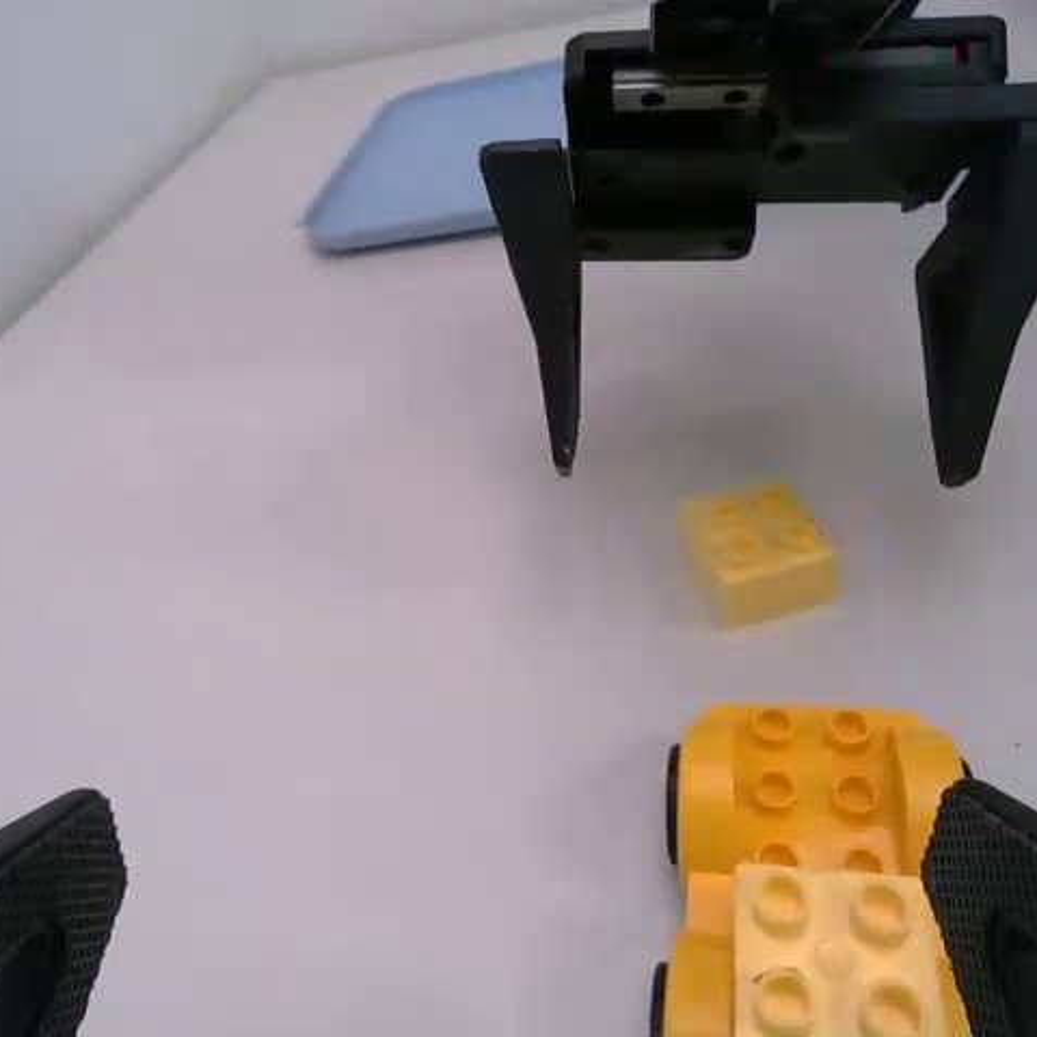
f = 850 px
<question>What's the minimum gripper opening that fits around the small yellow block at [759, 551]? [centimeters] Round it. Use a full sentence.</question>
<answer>To fit around the small yellow block at [759, 551], the fingers should spread 4 cm.</answer>
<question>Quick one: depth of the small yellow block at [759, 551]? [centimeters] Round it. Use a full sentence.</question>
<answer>Seen from the camera, the small yellow block at [759, 551] lies at a depth of 23 cm.</answer>
